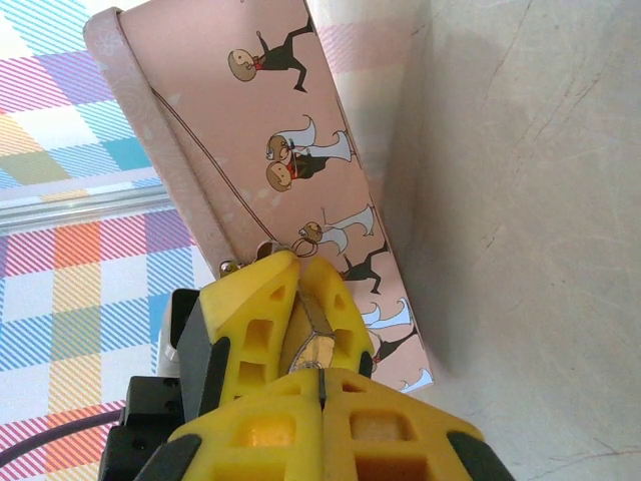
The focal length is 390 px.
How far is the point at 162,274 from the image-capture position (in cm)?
75.3

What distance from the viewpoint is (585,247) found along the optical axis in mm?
114

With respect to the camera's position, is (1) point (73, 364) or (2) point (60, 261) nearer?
(1) point (73, 364)

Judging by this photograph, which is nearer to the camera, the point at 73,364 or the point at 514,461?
the point at 514,461

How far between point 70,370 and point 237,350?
28.18 inches

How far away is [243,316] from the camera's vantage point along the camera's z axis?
0.126m

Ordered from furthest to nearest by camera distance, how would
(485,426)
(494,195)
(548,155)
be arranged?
(485,426) > (494,195) > (548,155)

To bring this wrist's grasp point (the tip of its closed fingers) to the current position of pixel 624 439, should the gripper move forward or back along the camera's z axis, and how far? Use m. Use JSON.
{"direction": "forward", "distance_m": 0.019}

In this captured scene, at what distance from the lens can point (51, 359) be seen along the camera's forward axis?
68.8 centimetres

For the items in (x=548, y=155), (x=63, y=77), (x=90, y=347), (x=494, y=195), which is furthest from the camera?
(x=90, y=347)

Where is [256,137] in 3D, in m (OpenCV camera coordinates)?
(-0.025, -0.045, 0.169)

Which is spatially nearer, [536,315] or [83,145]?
[536,315]

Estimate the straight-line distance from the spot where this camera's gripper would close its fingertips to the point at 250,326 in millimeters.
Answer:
43

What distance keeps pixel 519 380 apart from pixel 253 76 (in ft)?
0.543

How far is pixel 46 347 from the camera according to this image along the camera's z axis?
69.6 cm

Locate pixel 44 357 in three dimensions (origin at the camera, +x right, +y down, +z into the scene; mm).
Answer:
(-480, 204, 689)

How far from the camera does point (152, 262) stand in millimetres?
760

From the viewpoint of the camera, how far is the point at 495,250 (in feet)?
0.530

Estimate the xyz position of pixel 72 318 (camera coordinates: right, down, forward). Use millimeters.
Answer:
(-446, 140, 716)

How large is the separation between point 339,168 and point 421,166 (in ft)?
0.213

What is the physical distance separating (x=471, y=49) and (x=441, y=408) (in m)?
0.211

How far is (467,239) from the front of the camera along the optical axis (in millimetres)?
183

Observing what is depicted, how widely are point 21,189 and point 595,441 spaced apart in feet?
2.888

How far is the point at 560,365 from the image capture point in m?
0.134

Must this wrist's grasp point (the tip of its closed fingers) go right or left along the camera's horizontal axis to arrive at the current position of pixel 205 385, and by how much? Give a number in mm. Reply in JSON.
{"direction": "left", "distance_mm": 35}

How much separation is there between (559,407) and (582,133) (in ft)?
0.308

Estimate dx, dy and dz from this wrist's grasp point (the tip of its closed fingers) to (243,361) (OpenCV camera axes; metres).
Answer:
(-0.025, 0.003, 0.033)
